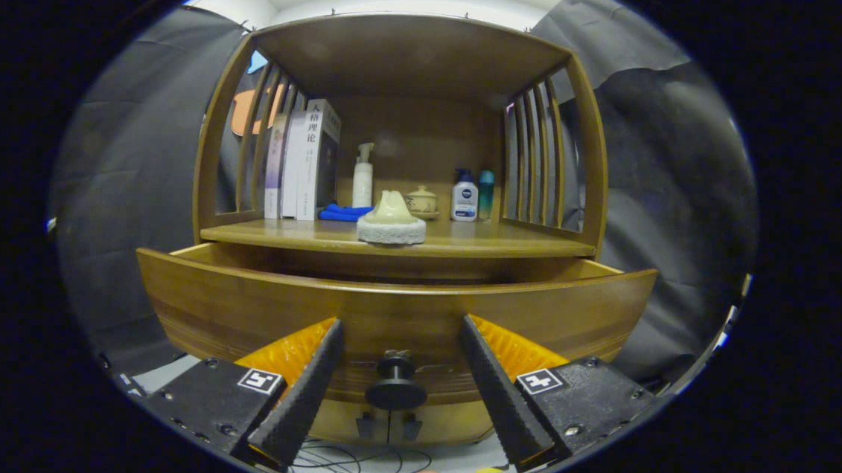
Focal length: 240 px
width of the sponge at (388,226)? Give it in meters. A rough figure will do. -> 0.06 m
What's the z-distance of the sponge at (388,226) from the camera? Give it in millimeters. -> 226 mm
